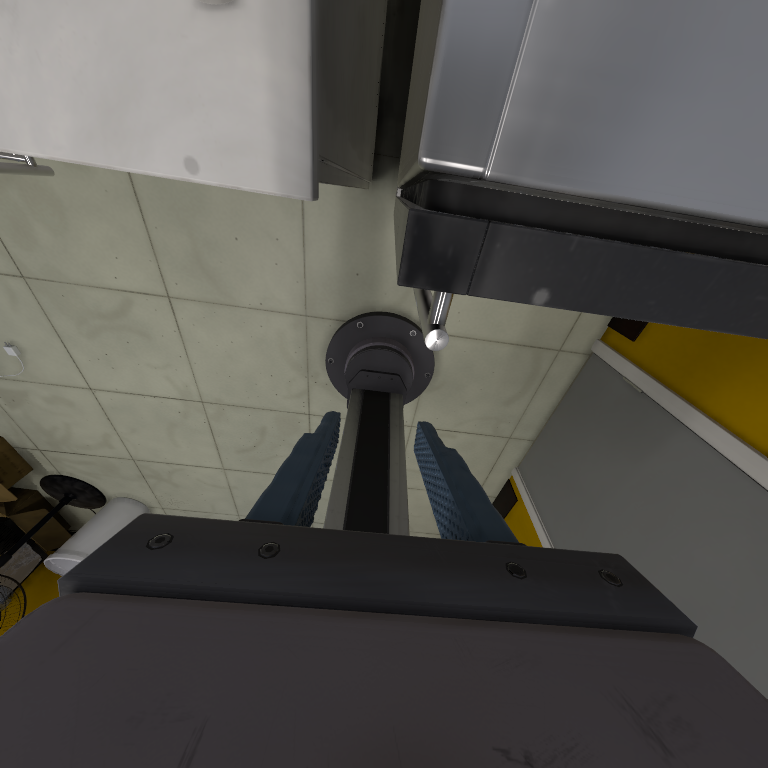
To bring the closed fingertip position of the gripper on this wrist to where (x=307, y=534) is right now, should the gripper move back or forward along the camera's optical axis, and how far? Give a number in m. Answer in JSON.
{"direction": "back", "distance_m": 0.137}

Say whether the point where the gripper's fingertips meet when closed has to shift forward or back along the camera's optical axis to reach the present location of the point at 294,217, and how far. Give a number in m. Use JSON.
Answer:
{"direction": "forward", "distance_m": 0.716}

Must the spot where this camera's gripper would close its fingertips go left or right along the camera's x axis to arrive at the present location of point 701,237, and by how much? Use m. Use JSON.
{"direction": "right", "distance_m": 0.212}

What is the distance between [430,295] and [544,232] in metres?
0.16

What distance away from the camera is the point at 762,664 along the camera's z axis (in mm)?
604

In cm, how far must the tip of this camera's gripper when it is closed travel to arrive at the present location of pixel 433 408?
121.1

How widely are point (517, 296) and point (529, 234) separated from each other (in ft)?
0.13

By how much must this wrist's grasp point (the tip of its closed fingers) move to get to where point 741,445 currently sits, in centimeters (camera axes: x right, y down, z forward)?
(88.2, 11.5, 46.4)

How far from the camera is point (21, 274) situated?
1.05m

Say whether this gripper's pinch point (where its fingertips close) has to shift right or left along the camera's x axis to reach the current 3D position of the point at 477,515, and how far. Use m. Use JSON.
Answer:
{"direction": "right", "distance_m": 0.039}

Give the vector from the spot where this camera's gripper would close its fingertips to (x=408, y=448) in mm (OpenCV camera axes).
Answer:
(145, 333, 1355)

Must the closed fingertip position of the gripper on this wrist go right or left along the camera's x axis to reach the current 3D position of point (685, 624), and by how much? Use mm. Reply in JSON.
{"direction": "right", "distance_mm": 68}

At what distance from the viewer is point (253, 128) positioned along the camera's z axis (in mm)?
186

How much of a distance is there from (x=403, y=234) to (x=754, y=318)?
0.26 meters

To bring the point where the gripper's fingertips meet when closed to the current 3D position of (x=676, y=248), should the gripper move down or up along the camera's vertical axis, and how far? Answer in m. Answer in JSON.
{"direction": "up", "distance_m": 0.126}

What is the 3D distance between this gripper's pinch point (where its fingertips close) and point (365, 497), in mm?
601

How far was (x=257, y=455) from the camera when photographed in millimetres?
1629

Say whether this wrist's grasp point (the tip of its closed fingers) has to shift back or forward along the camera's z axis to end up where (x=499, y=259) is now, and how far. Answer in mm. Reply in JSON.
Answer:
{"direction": "back", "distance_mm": 27}

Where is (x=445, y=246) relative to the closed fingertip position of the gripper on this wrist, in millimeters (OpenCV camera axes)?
(44, -124, -31)

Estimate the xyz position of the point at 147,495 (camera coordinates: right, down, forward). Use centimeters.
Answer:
(-164.9, 77.8, 190.2)
